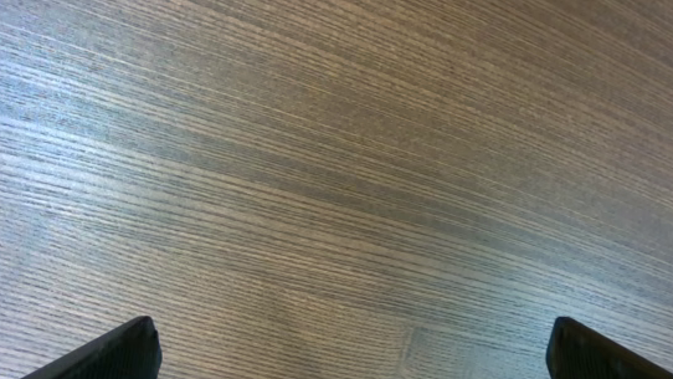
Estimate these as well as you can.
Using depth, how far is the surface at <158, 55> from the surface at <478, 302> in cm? 18.9 centimetres
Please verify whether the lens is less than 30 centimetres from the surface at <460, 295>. yep
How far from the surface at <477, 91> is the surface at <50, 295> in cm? 21.3 centimetres
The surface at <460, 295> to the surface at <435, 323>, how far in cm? 1.9 centimetres
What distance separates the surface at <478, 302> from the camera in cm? 20.1 centimetres
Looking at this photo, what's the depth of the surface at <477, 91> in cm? 20.5 centimetres
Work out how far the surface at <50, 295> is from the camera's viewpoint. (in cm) 16.4 centimetres
